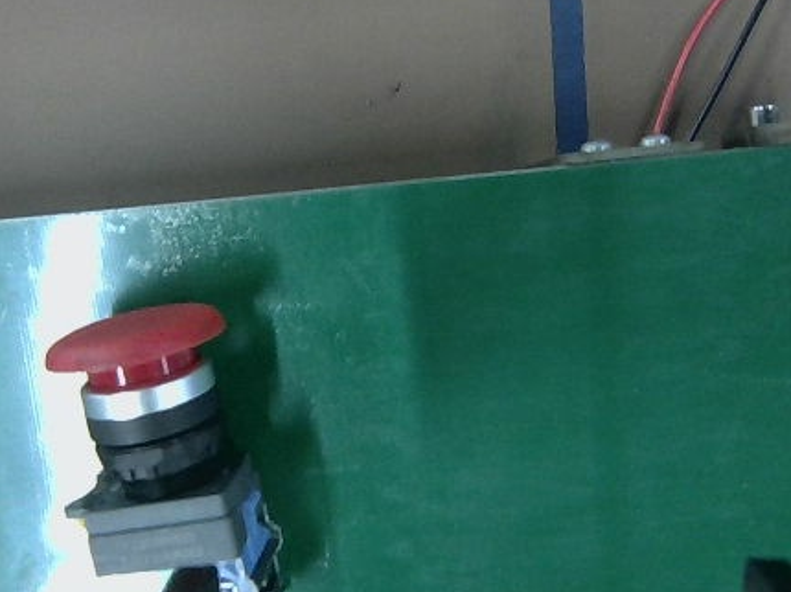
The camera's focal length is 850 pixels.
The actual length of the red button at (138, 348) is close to 39 mm.
